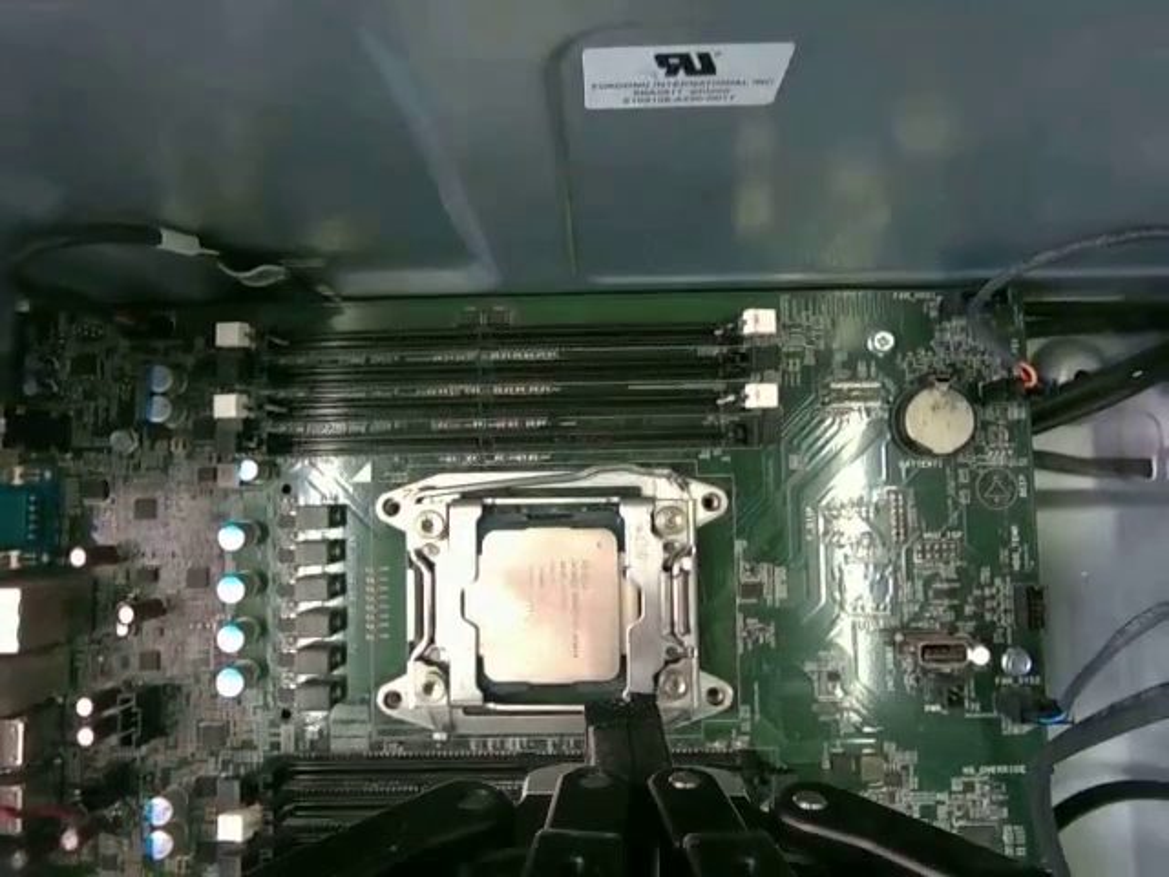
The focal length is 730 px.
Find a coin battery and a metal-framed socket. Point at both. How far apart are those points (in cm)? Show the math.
Coin battery: pixel (937, 415), depth ≈ 20.8 cm
Metal-framed socket: pixel (415, 605), depth ≈ 20.8 cm
Difference across the image ≈ 16.0 cm
Depth difference = 20.8 − 20.8 = 0.0 cm
Total distance = √(difference across the image² + depth difference²) = √(16.0² + 0.0²) = 16.0 cm
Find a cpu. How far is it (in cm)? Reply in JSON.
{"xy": [548, 602], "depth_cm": 20.4}
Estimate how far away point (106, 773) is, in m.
0.20
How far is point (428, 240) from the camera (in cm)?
18.1
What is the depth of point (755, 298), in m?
0.21
